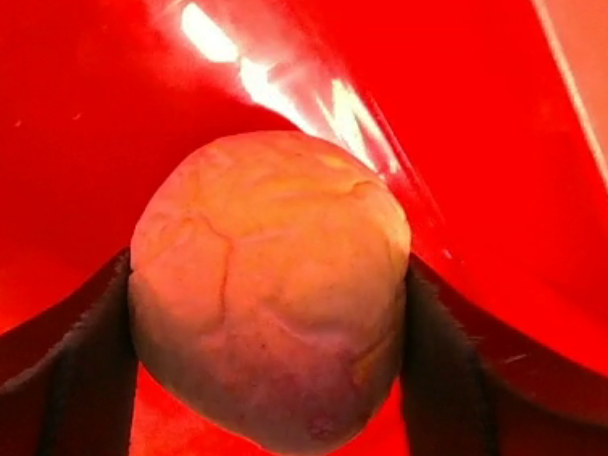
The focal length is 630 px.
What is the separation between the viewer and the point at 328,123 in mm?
168

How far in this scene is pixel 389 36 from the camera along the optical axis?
145mm

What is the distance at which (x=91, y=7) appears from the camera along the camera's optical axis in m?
0.146

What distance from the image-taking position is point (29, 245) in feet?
0.512

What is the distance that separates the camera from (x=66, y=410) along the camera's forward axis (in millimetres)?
86

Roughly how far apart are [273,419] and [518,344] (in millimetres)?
48

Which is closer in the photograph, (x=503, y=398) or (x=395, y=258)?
(x=503, y=398)

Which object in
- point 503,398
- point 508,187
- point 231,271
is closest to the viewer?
point 503,398

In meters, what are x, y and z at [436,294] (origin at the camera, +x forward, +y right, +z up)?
(0.115, 0.023, -0.011)

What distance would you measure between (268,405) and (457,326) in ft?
0.127

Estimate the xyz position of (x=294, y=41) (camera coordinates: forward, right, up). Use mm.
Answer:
(159, -3, 49)

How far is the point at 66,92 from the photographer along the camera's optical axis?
0.149 m

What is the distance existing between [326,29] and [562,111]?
2.80 inches

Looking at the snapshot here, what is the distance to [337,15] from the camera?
0.158 m

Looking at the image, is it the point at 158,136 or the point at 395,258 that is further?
the point at 158,136

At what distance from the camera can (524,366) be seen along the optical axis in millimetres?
86

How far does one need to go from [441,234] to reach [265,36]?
7.5 centimetres

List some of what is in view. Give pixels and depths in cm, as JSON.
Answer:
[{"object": "orange-pink peach", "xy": [268, 286], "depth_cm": 11.3}]
